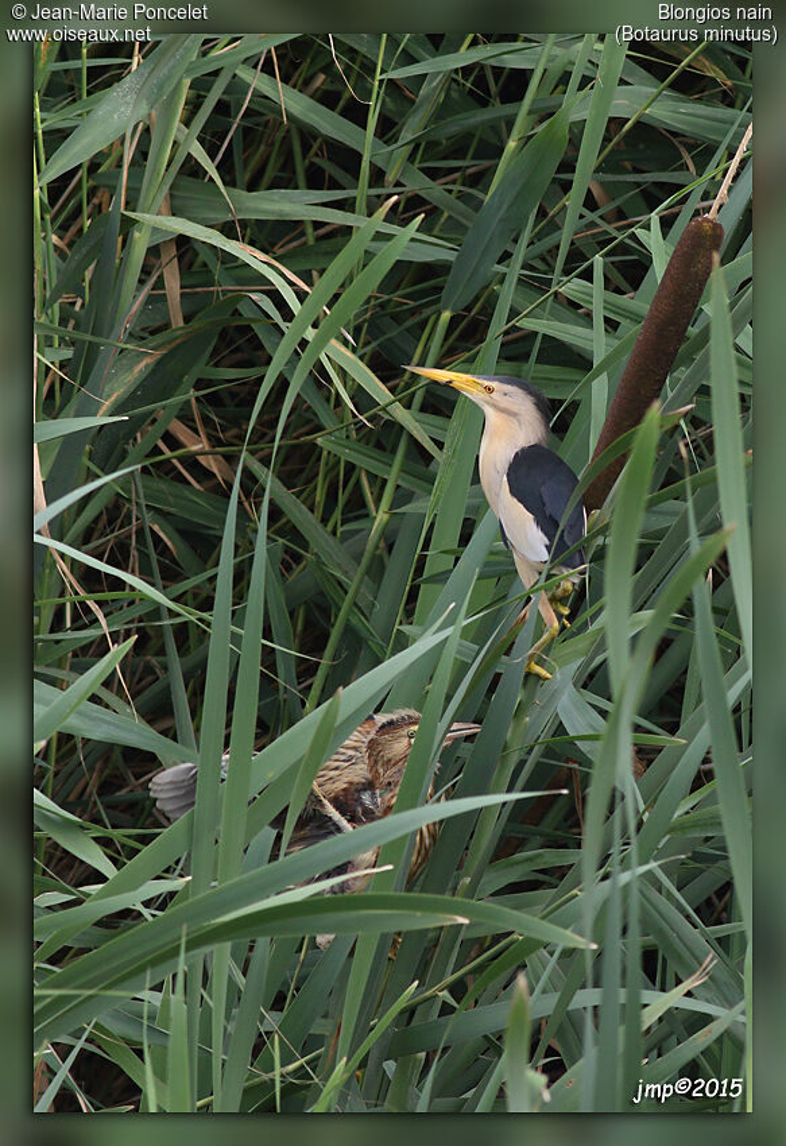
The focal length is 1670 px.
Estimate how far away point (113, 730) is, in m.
1.05
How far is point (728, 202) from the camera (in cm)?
107.8
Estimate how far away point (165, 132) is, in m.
1.13
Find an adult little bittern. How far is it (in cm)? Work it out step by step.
Position in the image: (525, 487)
Opposite edges: (492, 376), (546, 676)
Size in pixels = √((546 - 492)² + (676 - 376)²) = 305 px
Real size ≈ 19.5 cm
Depth = focal length × real size / size in pixels = 1670 × 19.5 / 305 = 106.8 cm
